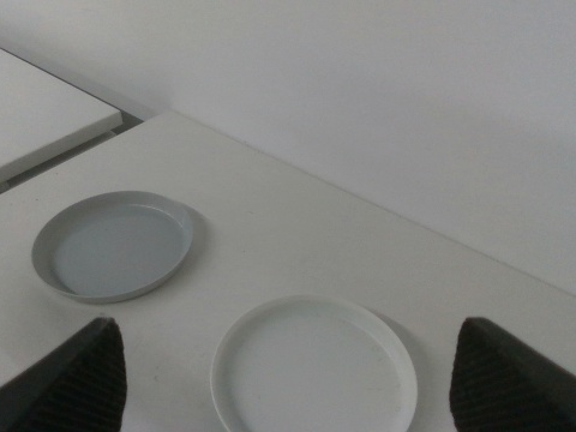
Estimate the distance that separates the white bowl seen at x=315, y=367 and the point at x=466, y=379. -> Approx. 43.3 centimeters
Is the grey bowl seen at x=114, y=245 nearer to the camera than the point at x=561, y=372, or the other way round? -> The point at x=561, y=372
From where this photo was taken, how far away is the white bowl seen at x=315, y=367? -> Approx. 53.1 centimeters
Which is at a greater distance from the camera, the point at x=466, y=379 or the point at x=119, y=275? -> The point at x=119, y=275
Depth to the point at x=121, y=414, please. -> Approx. 11.5 centimeters
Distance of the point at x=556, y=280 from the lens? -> Approx. 61.4 centimeters
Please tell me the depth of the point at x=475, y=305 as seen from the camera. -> Approx. 59.7 centimeters
